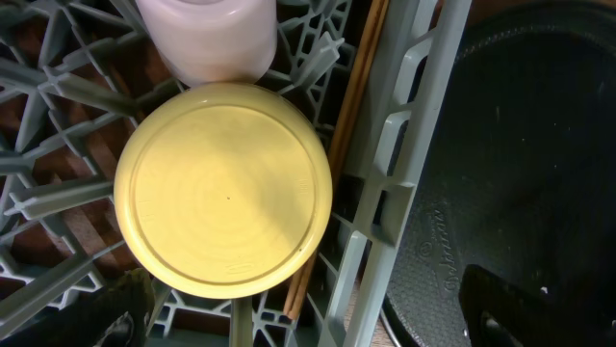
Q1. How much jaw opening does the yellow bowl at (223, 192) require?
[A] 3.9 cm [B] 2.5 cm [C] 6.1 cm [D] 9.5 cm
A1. D

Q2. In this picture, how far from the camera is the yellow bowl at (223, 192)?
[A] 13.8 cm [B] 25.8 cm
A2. A

